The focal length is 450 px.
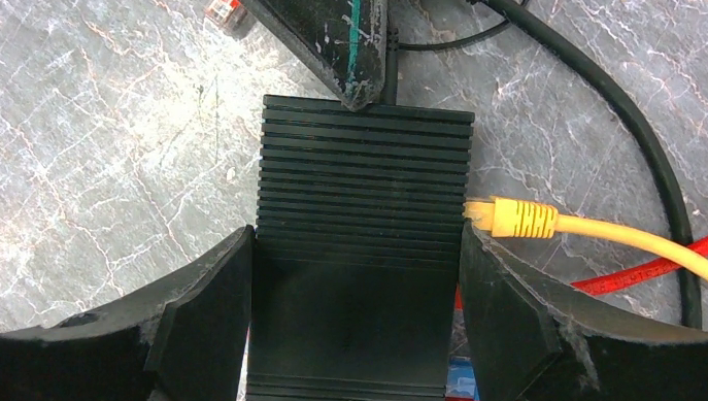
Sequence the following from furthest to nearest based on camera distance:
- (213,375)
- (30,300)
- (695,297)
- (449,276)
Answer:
1. (30,300)
2. (695,297)
3. (449,276)
4. (213,375)

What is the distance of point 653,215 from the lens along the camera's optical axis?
6.40 inches

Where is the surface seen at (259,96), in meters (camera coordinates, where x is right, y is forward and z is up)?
(-0.036, 0.170, 0.040)

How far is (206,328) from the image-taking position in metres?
0.094

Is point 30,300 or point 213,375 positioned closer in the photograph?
point 213,375

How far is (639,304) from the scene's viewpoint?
16.6 centimetres

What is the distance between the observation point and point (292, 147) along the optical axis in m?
0.138

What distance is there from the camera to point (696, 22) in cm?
15.6

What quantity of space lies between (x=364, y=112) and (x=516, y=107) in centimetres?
6.4

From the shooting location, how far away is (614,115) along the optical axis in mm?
161

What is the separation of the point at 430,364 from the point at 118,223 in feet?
0.430

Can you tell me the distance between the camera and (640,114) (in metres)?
0.157

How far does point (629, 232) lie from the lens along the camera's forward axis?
0.149m

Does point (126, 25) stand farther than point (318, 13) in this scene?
Yes

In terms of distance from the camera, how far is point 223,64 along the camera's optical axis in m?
0.170

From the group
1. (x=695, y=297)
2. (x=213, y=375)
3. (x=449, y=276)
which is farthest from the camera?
(x=695, y=297)

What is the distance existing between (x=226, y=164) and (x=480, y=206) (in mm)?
97

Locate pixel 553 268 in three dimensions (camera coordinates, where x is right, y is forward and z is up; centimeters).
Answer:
(7.6, 16.7, -2.6)

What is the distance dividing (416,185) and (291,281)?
50mm

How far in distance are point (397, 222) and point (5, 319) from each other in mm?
169

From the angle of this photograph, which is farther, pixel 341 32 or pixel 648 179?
pixel 648 179

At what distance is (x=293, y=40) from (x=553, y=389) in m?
0.099

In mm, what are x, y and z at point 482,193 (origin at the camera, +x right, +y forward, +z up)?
(49, 167, 3)
